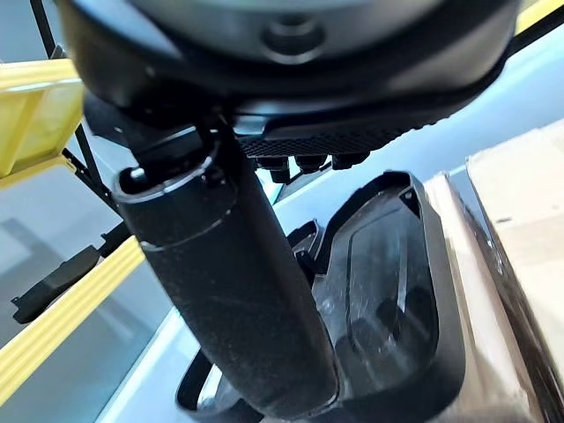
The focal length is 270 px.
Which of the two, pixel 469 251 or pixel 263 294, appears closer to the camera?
pixel 263 294

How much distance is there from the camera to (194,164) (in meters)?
0.059

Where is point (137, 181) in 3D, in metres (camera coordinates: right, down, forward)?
(-0.033, -0.009, 0.062)

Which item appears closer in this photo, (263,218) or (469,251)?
(263,218)

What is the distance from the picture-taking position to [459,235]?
236 millimetres

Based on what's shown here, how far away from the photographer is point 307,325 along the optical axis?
0.073 metres

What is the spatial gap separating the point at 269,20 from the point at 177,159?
3.3 cm

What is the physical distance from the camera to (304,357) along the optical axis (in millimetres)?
73

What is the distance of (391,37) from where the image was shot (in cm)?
4.5

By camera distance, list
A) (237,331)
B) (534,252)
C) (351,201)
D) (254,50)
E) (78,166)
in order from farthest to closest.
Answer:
(78,166)
(351,201)
(534,252)
(237,331)
(254,50)

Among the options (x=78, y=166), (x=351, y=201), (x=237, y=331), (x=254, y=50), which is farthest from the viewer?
(x=78, y=166)

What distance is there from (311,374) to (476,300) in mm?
164

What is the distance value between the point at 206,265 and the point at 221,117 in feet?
0.112

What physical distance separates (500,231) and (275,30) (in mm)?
267

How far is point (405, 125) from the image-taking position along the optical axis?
61mm

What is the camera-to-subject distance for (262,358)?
0.234ft

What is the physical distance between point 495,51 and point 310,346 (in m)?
0.078

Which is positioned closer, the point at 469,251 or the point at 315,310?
the point at 315,310

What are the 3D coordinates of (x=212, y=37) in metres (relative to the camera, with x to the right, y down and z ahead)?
(-0.012, -0.031, 0.046)

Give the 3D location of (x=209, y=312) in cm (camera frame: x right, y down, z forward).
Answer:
(-1.8, 2.3, 6.6)

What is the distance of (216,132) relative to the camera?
0.060 m

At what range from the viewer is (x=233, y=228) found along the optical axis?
6.2 cm

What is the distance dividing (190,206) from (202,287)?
0.020 m
